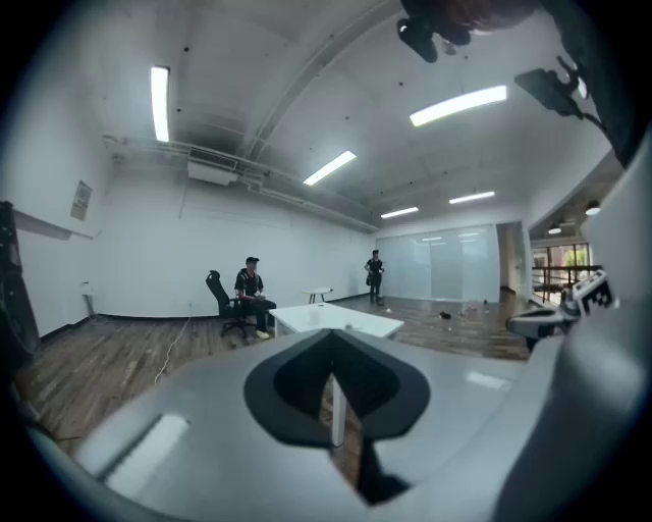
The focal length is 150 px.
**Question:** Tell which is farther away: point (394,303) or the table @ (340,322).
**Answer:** Point (394,303)

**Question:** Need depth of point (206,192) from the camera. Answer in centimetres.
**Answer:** 246.0 centimetres

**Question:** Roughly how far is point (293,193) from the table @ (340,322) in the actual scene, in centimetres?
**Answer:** 353.8 centimetres

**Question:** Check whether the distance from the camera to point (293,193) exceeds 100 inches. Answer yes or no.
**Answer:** Yes

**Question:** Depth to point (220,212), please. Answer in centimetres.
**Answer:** 267.8 centimetres

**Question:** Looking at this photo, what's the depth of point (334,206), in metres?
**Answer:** 4.615 metres

